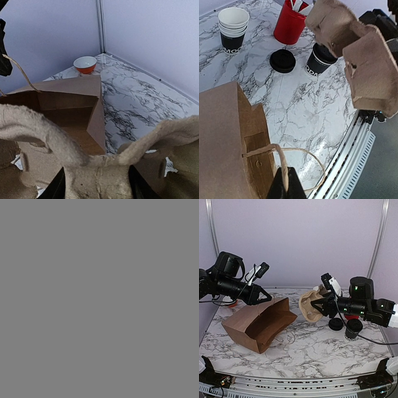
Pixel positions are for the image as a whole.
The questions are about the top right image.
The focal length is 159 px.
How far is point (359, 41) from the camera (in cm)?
14.8
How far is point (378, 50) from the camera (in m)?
0.13
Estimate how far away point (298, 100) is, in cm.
49.8
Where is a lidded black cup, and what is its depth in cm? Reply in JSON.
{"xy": [319, 62], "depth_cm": 48.1}
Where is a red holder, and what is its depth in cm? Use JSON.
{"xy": [290, 22], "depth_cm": 51.2}
